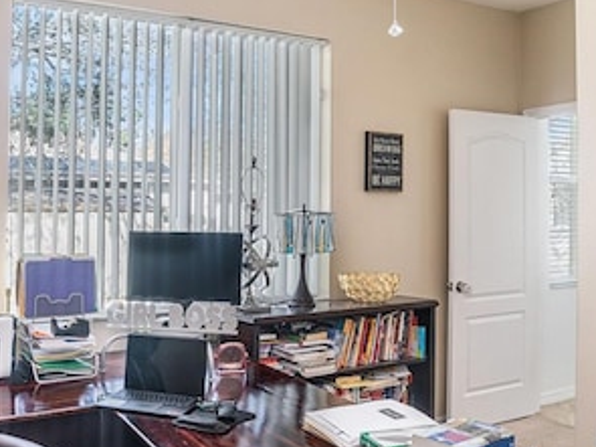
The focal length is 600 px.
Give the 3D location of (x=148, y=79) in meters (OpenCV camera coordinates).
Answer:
(-0.76, -0.72, 2.95)

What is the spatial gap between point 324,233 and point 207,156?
2.44 feet

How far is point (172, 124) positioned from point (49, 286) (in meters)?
1.06

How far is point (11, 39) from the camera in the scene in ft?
8.48

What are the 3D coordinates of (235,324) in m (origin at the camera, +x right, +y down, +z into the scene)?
(-0.27, 0.41, 2.43)

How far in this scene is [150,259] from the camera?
2.68m

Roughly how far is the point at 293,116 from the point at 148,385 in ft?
6.24

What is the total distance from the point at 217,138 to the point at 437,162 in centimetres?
159

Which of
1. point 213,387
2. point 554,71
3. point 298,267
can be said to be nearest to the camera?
point 213,387

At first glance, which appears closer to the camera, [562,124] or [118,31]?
[118,31]

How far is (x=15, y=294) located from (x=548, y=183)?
3.70 meters

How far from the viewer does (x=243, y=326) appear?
2.80m

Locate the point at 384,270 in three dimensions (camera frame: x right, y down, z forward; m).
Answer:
(0.51, 0.29, 3.85)

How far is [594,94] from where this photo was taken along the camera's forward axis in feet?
10.1

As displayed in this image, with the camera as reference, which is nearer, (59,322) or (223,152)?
(59,322)

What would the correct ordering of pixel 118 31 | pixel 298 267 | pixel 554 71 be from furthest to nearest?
1. pixel 554 71
2. pixel 298 267
3. pixel 118 31

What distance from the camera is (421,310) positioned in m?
3.50

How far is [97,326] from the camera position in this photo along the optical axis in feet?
9.32

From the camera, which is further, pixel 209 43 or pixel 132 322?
pixel 209 43

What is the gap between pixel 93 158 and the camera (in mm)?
2786

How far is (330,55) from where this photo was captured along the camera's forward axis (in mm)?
3604

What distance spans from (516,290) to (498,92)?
4.49ft

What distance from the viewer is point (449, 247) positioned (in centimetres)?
403
